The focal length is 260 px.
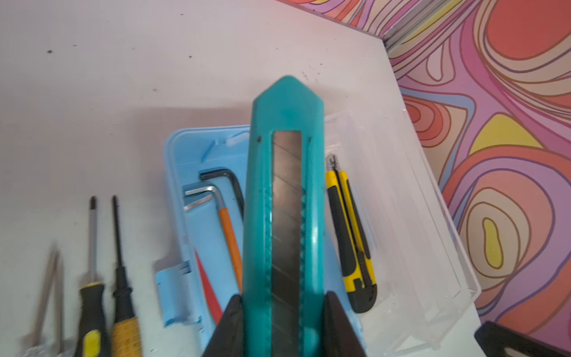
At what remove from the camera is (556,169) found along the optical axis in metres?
0.480

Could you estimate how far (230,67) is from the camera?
384mm

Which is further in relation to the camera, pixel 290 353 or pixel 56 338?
pixel 56 338

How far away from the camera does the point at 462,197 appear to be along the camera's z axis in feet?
1.997

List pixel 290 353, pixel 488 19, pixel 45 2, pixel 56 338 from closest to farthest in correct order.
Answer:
pixel 290 353, pixel 56 338, pixel 45 2, pixel 488 19

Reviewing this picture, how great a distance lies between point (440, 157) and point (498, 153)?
4.53 inches

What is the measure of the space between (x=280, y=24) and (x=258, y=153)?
0.472m

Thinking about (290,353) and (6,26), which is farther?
(6,26)

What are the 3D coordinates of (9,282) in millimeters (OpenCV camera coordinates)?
(-221, 78, 204)

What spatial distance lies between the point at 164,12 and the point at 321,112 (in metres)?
0.376

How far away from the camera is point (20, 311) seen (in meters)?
0.204

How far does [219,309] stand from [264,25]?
0.426 m

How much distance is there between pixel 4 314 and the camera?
0.198m

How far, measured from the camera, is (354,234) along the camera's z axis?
29.8 centimetres

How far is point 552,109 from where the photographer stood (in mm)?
478

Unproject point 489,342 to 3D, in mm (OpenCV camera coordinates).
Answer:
(131, 98, 178)

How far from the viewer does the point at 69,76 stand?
0.264 metres

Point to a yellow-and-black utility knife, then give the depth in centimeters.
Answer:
(349, 236), 29.0 centimeters

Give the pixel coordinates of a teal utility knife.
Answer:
[282, 197]
